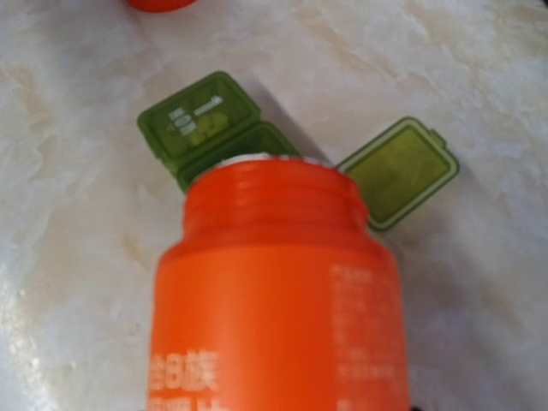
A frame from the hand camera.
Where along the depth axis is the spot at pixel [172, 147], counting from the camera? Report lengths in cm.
Around 14.9 centimetres.
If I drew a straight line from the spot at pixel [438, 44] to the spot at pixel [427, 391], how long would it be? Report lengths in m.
Roughly 0.158 metres.
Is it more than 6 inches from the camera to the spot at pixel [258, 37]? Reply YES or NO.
YES.
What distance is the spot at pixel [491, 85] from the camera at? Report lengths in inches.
The depth is 7.4 inches.
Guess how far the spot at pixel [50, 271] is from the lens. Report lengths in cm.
The camera is 16.0 centimetres from the spot at pixel [50, 271].
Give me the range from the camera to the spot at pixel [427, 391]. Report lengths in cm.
Depth: 14.1 centimetres.
